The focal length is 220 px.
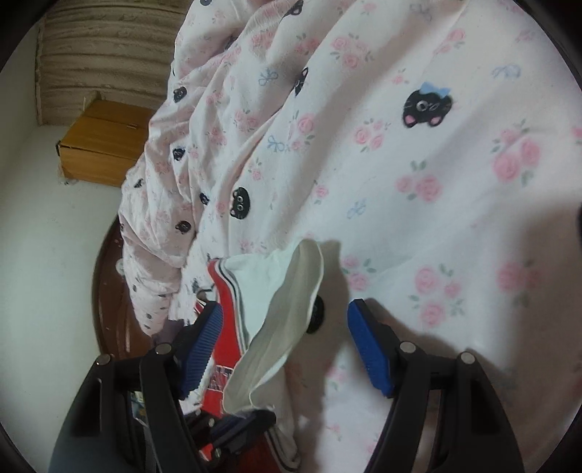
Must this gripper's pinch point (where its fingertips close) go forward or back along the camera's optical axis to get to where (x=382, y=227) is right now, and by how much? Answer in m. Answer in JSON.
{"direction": "back", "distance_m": 0.023}

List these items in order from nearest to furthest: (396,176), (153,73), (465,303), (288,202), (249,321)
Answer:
(465,303), (396,176), (288,202), (249,321), (153,73)

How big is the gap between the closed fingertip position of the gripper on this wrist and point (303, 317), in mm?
13

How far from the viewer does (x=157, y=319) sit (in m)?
0.838

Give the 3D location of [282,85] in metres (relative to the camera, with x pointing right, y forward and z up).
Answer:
(-0.003, 0.148, 0.129)

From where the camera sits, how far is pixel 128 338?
1181 millimetres

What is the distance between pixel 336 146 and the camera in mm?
135

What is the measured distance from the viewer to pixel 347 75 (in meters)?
0.108

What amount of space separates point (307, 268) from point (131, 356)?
167.4 centimetres

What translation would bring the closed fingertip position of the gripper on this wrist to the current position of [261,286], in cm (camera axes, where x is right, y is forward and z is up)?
(-2.2, 5.8, 0.1)

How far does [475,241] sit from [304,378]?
0.137m

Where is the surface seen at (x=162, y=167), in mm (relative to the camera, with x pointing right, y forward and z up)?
(-204, 315, 128)

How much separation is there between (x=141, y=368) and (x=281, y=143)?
0.171m

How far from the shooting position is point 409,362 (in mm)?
62

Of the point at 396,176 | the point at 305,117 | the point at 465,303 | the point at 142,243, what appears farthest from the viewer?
the point at 142,243

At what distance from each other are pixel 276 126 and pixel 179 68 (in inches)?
9.46

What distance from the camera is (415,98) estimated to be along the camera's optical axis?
8.7 cm

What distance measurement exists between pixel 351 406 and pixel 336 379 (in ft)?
0.068

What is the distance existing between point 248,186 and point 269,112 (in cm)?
7.3

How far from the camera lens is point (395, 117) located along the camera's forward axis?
0.326 feet

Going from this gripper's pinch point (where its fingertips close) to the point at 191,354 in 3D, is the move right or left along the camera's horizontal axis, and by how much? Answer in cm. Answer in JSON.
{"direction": "left", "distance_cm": 3.7}

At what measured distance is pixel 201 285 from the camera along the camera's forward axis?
39.0 centimetres

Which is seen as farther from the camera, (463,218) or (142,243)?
(142,243)

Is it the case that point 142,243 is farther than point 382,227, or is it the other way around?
point 142,243

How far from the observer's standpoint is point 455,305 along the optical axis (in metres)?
0.071

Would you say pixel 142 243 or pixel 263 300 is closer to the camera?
pixel 263 300

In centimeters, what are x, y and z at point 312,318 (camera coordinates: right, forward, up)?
(1.8, 14.3, -5.0)
